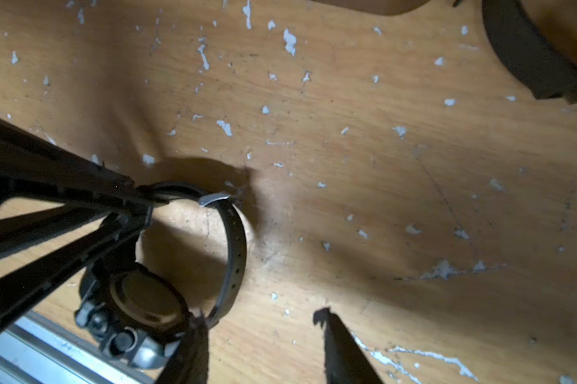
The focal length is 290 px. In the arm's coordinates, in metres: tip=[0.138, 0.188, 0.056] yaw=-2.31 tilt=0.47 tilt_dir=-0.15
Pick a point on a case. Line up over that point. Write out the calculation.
Case: pixel (139, 303)
Where the gripper would land: (288, 268)
Error right in the picture: about -0.064 m
Error up in the picture: about -0.011 m
Picture right, in the arm's axes = (cos(yaw), sin(yaw)) = (cos(-2.31), sin(-2.31)) = (-0.674, -0.739)
Picture up, in the arm's axes = (-sin(yaw), cos(yaw)) = (0.739, -0.674)
Move = error right * picture right + error up * picture up = -0.064 * (-0.674, -0.739) + (-0.011) * (0.739, -0.674) = (0.035, 0.055) m
New position = tip + move = (0.138, 0.188) + (0.035, 0.055) = (0.173, 0.243) m
Distance to move = sqrt(0.035^2 + 0.055^2) = 0.065 m
Lined up before moving (within 0.02 m)? 0.065 >= 0.02, so no
